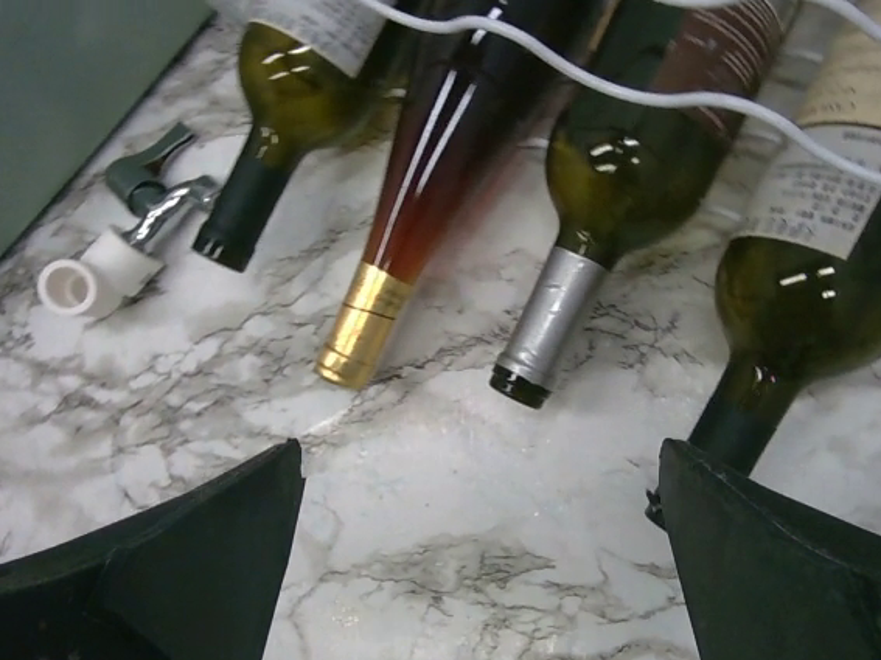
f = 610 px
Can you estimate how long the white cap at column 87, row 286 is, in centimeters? 6.1
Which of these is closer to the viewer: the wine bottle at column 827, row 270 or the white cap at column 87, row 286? wine bottle
